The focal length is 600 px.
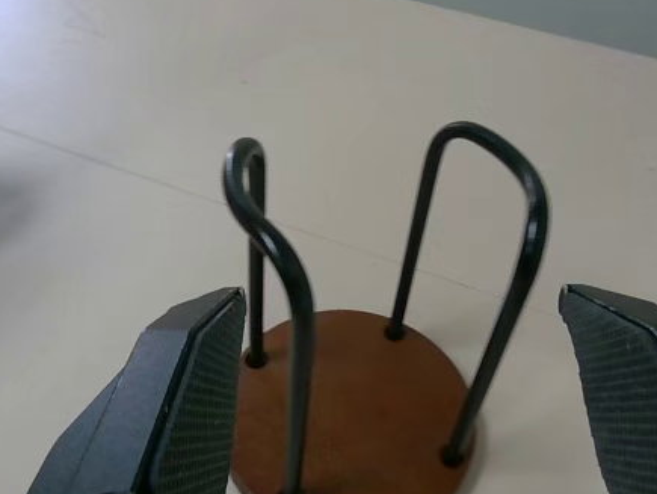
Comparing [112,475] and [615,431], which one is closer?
[112,475]

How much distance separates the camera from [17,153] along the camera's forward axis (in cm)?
37.7

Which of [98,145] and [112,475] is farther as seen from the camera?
[98,145]

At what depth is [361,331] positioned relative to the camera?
0.27 metres

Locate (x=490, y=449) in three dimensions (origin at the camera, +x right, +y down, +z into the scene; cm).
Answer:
(6.3, 7.9, 22.9)

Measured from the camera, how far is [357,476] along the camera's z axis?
215 millimetres

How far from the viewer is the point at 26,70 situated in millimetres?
457

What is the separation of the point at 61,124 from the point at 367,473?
318 millimetres

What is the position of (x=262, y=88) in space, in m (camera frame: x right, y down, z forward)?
(-0.051, -0.123, 0.460)

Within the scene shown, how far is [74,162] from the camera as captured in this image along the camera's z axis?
37.3 cm

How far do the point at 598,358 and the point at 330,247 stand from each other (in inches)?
9.33

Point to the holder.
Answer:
[363,395]

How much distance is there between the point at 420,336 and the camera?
0.26 m

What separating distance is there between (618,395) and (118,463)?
0.217 feet

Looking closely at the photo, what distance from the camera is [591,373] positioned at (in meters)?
0.09

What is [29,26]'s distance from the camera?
1.689ft

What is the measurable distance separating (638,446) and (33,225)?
1.062 ft

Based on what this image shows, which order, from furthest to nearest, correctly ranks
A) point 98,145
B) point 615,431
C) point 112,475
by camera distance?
1. point 98,145
2. point 615,431
3. point 112,475
